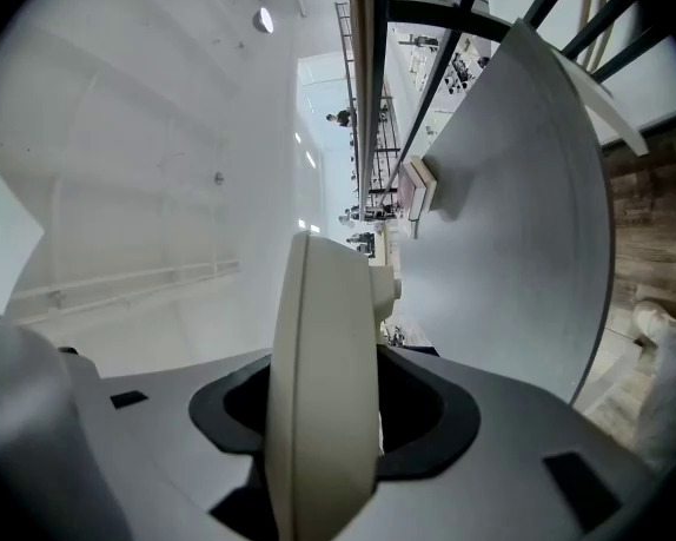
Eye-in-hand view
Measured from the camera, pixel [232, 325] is 3.1 m away.
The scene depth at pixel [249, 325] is 3.6 m.
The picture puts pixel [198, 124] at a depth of 2.2 m.
